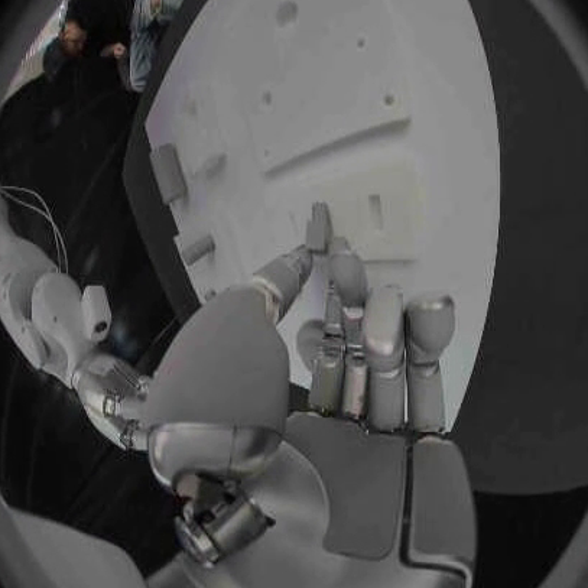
* **proximity winner the point at (431, 243) vs the point at (161, 210):** the point at (431, 243)
* **proximity winner the point at (431, 133) vs the point at (458, 393):** the point at (431, 133)
* **proximity winner the point at (233, 169) vs the point at (228, 252):** the point at (233, 169)
* **distance camera to the point at (292, 182):** 5.7 inches
* **distance the point at (161, 210) to the point at (458, 393):** 19.4 inches
* **estimated 3D distance, the point at (228, 252) to the point at (431, 133):** 8.0 inches
* **the point at (292, 182) to the point at (233, 169) straight line:** 2.7 inches
